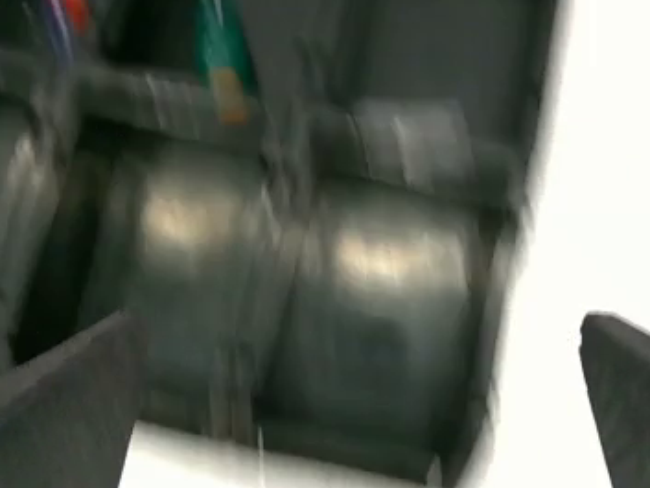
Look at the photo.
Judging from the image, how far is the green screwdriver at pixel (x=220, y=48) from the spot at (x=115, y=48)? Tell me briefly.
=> Approximately 6.3 centimetres.
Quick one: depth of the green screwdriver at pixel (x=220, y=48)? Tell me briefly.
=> About 44.1 centimetres from the camera.
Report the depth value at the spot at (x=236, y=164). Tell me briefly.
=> Roughly 43.5 centimetres.
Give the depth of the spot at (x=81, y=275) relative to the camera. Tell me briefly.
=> About 42.7 centimetres from the camera.
